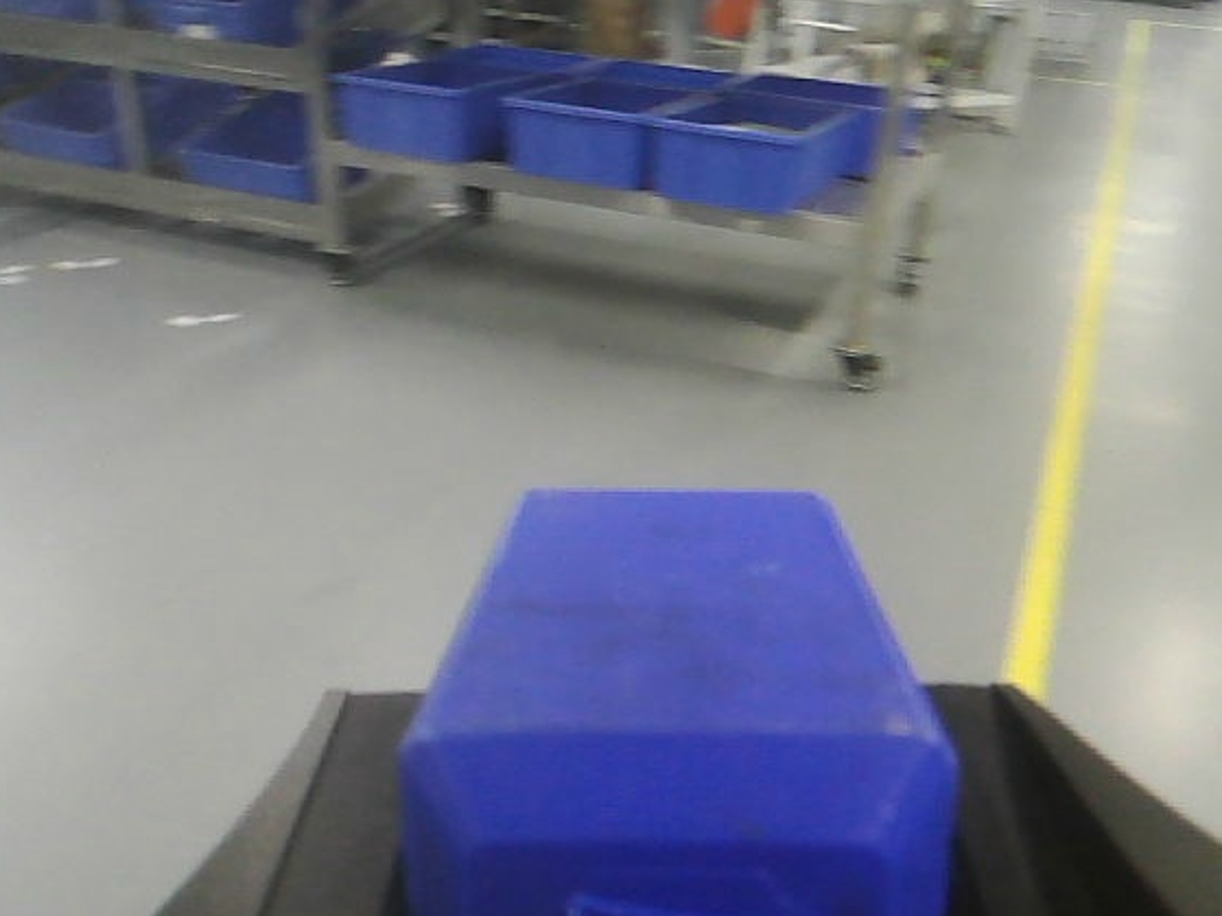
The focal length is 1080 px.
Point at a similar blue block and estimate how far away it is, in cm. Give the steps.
Pixel: (678, 764)
Edge pixels: (403, 759), (954, 759)
Apparent size = 954 - 403 = 551 px
True size: about 4.1 cm
Distance = focal length * true size / apparent size = 1080 * 4.1 / 551 = 8.0 cm
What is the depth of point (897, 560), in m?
1.90
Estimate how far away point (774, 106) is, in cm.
272.4
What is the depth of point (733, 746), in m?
0.08
